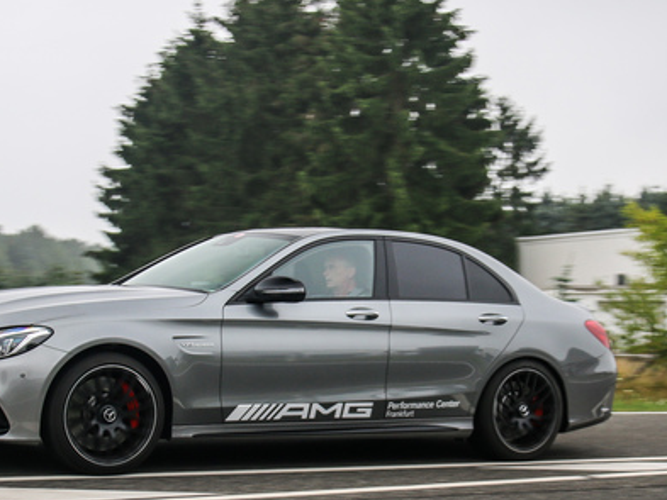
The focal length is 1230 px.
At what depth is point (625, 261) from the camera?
42.8m

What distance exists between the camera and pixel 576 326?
30.5ft

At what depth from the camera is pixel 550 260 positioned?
50864 millimetres

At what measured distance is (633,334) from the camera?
18701 millimetres

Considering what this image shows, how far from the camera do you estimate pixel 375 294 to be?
8.43 metres

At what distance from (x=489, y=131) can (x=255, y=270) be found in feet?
146

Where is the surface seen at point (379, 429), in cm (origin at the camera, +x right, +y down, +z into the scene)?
(30, 120, 821)

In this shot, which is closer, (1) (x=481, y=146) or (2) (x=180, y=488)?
(2) (x=180, y=488)

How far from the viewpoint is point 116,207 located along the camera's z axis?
66.6m

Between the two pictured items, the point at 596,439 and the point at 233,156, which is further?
the point at 233,156

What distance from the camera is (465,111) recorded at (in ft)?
174

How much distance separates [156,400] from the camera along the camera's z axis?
7.25 metres

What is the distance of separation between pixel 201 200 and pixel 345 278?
48.0m

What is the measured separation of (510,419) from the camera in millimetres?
8820

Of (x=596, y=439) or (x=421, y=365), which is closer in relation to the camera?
(x=421, y=365)

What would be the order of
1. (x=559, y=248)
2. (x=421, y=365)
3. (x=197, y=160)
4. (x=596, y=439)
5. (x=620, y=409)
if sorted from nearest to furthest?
(x=421, y=365) → (x=596, y=439) → (x=620, y=409) → (x=559, y=248) → (x=197, y=160)

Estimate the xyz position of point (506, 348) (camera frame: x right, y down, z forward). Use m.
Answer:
(1.23, 0.70, 8.78)

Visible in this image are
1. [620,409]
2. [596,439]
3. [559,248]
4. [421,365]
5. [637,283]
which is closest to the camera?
[421,365]

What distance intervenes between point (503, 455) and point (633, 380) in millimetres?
10473

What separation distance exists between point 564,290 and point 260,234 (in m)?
21.6

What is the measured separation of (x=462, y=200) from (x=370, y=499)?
42.6 m

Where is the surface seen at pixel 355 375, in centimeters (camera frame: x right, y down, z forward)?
(14, 83, 810)

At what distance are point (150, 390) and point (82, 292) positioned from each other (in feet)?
2.59
